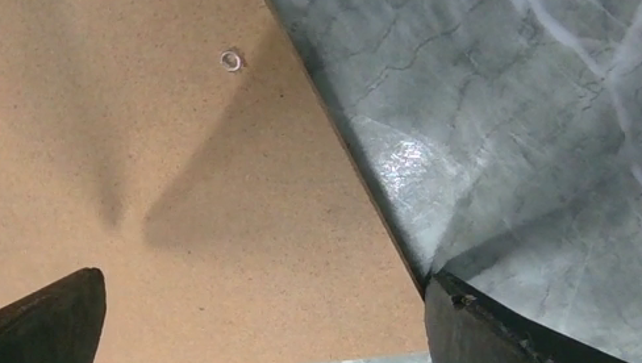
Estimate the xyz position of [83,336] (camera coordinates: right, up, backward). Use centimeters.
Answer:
(-5.6, -3.6, -13.0)

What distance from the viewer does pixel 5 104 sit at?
0.446 feet

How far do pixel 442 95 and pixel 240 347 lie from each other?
113 millimetres

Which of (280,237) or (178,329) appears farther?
(178,329)

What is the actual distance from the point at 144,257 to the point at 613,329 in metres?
0.129

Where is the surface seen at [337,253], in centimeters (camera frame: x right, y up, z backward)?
(0.4, -1.9, -14.8)

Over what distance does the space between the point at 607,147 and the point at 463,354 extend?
5.0 cm

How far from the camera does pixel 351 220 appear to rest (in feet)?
0.456

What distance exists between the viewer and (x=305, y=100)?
0.120 metres

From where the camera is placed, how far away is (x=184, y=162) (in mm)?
137

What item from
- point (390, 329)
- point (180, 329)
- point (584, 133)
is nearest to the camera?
point (584, 133)

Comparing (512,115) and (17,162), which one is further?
(17,162)

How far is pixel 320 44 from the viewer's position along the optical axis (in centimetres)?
11.4

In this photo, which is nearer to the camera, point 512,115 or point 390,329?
point 512,115

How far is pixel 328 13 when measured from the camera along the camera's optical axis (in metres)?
0.110

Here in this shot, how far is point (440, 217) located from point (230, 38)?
6.3 centimetres

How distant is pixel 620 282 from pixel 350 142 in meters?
0.074

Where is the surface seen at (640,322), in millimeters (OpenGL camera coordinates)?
(80, -36, -147)

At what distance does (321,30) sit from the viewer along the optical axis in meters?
0.112

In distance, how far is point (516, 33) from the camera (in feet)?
0.350

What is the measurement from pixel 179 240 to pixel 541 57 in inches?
3.96

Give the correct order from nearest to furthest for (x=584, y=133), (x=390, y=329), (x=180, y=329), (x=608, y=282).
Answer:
(x=584, y=133) < (x=608, y=282) < (x=390, y=329) < (x=180, y=329)

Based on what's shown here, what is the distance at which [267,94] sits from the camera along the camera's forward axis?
0.395 ft
